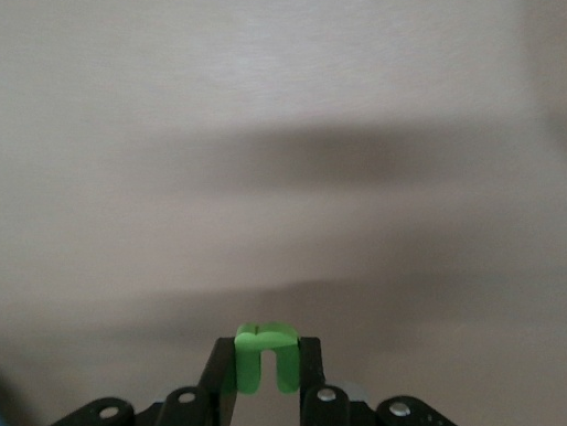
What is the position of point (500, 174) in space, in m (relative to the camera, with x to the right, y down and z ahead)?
(0.100, -0.018, 0.194)

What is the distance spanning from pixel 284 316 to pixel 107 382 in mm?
107

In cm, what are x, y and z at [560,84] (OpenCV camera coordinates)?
(12.2, -5.6, 18.2)

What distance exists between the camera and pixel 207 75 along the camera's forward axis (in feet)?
0.633

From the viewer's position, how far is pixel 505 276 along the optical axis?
0.206m

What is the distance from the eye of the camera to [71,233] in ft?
0.715

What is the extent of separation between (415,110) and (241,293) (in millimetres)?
122

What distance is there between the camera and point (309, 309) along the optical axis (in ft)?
0.717

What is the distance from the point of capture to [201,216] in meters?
0.210

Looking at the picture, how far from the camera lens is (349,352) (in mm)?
223

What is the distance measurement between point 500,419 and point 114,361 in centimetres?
21.0

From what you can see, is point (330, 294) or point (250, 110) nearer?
point (250, 110)

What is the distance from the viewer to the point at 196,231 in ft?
0.697

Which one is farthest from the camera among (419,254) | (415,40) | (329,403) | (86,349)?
(86,349)

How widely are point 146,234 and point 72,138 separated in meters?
0.058

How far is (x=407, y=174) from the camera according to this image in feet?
0.647

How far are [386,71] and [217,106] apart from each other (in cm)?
7.8

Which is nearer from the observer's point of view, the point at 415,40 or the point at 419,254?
the point at 415,40

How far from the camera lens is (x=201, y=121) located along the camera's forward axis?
0.651 feet

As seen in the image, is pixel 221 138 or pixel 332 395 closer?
pixel 332 395

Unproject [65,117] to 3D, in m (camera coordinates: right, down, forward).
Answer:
(-0.104, -0.045, 0.203)

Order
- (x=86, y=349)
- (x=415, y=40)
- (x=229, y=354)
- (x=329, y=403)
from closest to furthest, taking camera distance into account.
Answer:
(x=329, y=403), (x=229, y=354), (x=415, y=40), (x=86, y=349)

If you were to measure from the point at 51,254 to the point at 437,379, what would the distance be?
21.0cm
